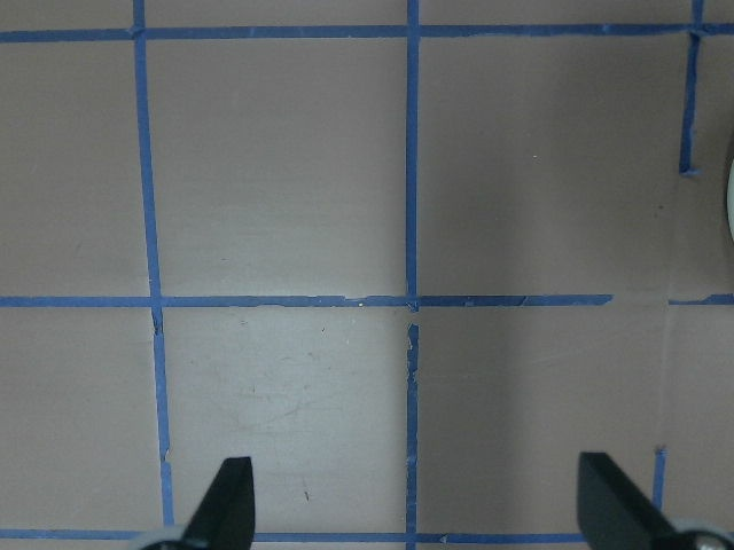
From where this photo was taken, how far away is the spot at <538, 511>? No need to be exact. 52 cm
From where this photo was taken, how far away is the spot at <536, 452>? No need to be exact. 51 cm
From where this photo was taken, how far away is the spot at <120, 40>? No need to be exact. 46 cm
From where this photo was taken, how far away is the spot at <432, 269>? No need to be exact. 49 cm
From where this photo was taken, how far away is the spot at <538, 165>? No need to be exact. 48 cm
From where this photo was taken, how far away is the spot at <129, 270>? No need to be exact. 49 cm
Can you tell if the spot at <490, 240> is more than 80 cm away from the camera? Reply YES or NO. NO
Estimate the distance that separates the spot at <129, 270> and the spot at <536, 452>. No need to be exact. 42 cm
